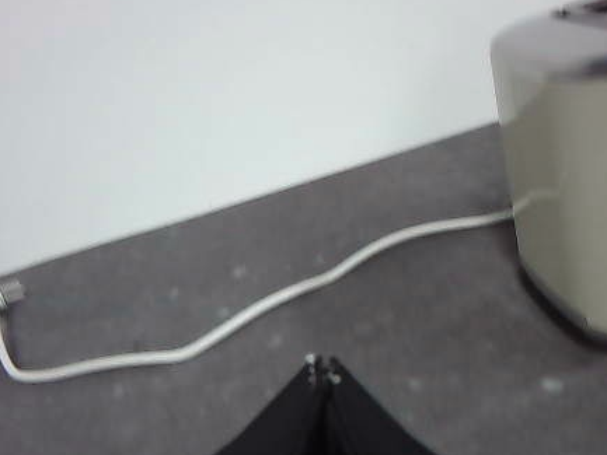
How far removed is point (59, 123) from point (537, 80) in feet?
1.812

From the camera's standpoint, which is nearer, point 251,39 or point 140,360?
point 140,360

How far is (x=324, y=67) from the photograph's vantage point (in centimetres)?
74.3

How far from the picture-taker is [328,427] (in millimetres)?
108

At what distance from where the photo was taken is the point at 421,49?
0.756 meters

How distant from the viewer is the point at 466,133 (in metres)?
0.770

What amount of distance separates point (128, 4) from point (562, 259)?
526mm

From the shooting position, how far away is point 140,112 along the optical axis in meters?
0.726

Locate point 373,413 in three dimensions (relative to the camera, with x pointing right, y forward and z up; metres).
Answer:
(0.012, 0.104, -0.031)

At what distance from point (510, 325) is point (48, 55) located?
54.7cm

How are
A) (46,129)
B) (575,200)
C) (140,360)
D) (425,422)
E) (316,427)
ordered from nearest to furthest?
(316,427)
(575,200)
(425,422)
(140,360)
(46,129)

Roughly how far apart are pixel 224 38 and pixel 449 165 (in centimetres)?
28.3

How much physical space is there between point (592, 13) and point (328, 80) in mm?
409

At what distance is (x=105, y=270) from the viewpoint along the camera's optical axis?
2.287 ft

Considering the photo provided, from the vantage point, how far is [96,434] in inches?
17.23

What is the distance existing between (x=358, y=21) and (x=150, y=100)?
250 mm

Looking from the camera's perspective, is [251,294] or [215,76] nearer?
[251,294]

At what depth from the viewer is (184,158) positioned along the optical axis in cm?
75.5

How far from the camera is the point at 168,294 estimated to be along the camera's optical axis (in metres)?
0.602

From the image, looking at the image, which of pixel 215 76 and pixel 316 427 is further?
pixel 215 76

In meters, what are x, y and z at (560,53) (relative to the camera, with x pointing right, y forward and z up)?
(0.125, 0.312, 0.085)

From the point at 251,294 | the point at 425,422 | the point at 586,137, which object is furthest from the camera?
the point at 251,294

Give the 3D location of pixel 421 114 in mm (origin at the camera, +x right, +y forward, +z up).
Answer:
(145, 787, 140)
